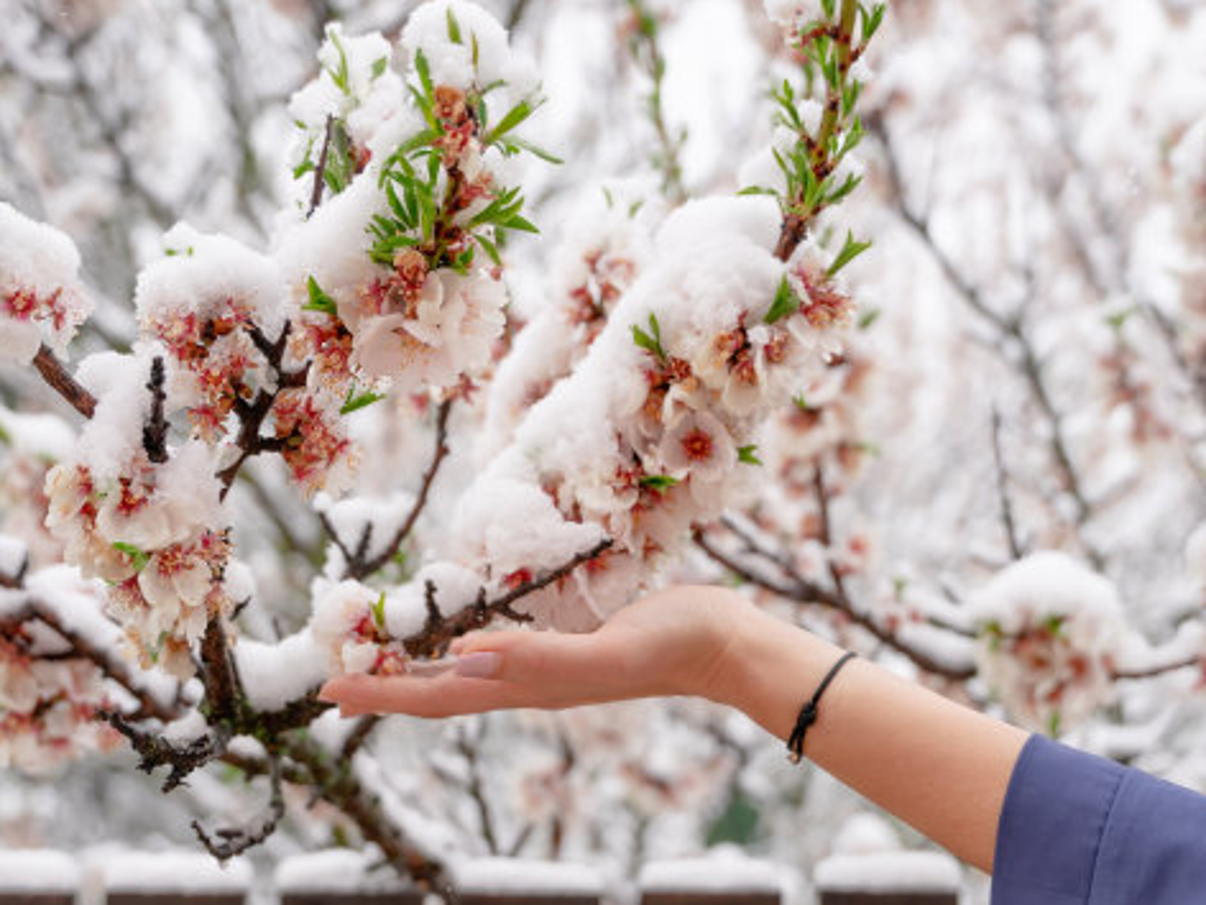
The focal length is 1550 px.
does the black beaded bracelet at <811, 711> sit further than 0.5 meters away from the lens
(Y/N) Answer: Y
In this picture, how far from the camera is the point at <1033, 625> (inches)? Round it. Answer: 38 inches
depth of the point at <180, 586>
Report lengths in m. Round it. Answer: 0.60 meters
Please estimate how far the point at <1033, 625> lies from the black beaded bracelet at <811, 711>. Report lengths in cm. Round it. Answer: 38 centimeters
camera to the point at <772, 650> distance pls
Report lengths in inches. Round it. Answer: 26 inches
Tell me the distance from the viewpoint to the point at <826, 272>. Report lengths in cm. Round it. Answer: 64 centimeters
